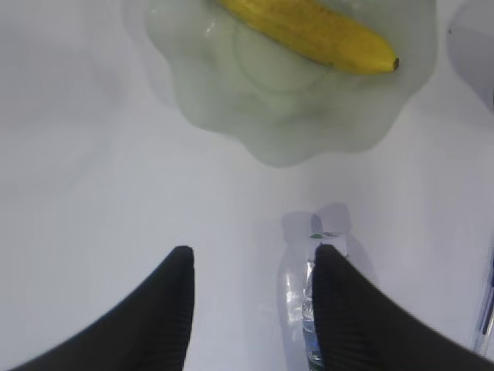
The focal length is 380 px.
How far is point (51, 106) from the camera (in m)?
0.330
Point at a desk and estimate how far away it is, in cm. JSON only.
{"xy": [93, 155], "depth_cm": 33.3}
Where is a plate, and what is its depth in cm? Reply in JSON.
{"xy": [285, 116], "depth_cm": 33.8}
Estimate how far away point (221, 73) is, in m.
0.331
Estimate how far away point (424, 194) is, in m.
0.345
